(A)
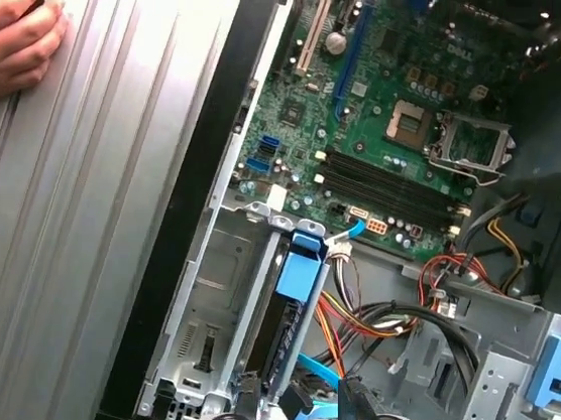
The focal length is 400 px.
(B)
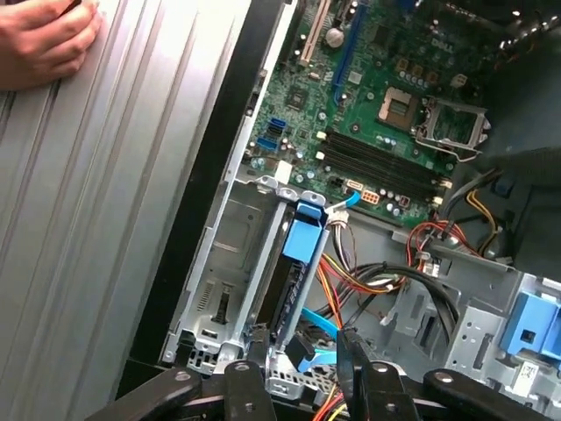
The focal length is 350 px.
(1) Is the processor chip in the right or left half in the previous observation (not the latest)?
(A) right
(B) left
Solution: (A) right
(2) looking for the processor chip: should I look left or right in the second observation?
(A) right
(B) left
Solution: (A) right
